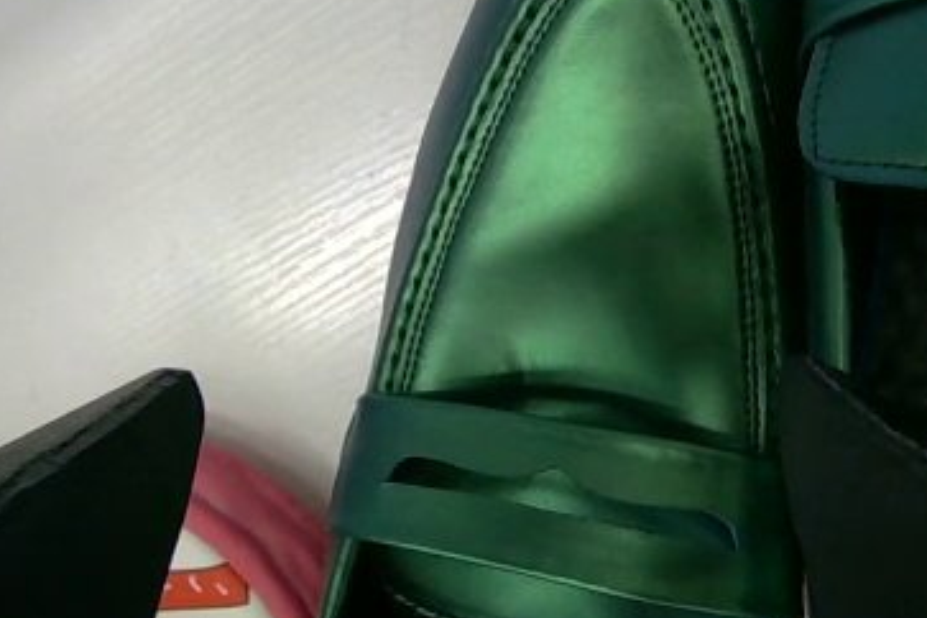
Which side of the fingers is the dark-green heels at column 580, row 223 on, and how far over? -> right by 0.7 in
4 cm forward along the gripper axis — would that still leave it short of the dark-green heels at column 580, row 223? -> yes
